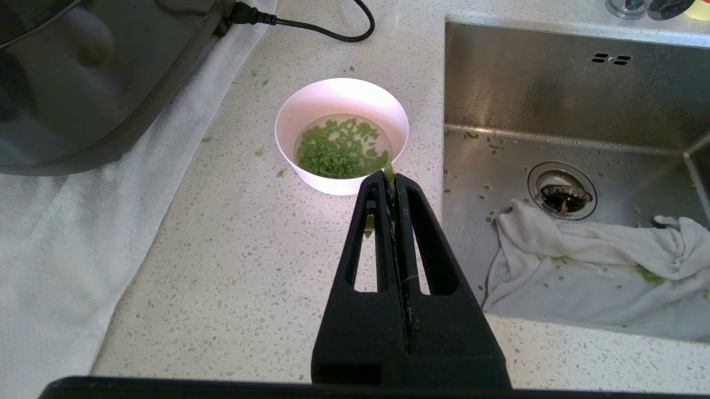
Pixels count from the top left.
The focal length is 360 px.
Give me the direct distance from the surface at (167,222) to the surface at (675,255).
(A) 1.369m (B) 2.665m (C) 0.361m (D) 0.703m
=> D
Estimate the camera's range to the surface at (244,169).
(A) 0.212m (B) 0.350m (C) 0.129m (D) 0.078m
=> B
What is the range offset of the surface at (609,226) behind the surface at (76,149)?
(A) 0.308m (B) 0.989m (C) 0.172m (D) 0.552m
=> A
